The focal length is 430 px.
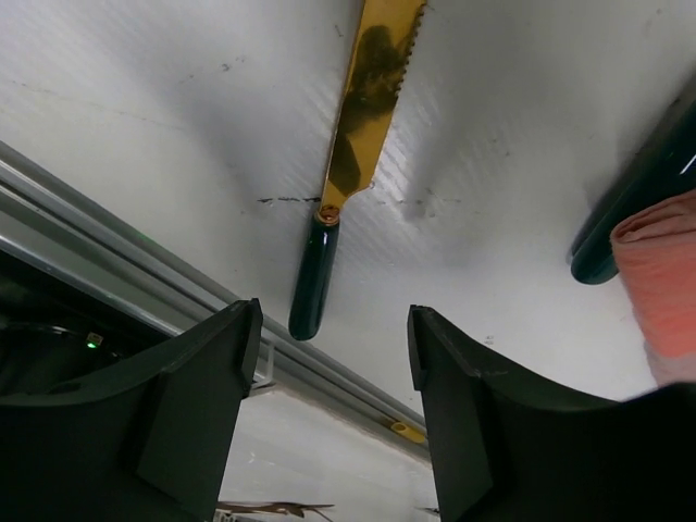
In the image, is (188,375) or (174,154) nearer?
(188,375)

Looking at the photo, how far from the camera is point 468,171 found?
133mm

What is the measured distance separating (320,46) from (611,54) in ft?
0.231

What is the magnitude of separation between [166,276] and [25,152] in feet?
0.286

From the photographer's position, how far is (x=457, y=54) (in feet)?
0.343

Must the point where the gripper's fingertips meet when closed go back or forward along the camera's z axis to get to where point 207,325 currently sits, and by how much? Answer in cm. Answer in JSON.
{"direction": "back", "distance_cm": 3.2}

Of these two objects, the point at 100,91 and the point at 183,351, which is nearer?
the point at 183,351

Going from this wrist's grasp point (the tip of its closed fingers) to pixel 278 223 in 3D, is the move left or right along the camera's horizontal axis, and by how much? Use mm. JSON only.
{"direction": "left", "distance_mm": 19}

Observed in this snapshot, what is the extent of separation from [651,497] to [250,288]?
17.2 cm

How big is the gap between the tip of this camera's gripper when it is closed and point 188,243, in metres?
0.066

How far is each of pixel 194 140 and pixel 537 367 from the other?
0.205m

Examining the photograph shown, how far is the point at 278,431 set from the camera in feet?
1.107

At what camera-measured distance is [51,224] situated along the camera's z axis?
18.1 cm

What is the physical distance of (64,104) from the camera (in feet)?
0.405

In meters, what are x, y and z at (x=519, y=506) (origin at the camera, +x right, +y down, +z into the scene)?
(0.025, 0.035, 0.062)

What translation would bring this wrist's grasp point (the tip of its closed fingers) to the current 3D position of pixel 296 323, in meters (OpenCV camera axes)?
(-0.017, 0.010, 0.045)

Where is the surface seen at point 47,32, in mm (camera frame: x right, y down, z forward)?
(-76, -59, 107)

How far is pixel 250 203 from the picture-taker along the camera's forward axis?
15.0 cm

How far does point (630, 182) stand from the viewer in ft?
0.418

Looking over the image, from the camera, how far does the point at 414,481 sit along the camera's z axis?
44.4 centimetres

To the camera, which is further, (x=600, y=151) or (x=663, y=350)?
(x=663, y=350)

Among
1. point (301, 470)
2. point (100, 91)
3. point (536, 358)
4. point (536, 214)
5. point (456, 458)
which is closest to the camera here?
point (456, 458)

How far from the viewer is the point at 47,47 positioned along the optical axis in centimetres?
11.0

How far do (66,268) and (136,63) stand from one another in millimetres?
119

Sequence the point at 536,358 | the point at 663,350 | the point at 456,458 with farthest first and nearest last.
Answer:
the point at 536,358
the point at 663,350
the point at 456,458

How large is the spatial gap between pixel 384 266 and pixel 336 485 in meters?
0.401

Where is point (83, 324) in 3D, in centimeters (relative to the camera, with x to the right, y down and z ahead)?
(-12.5, 2.8, 20.0)
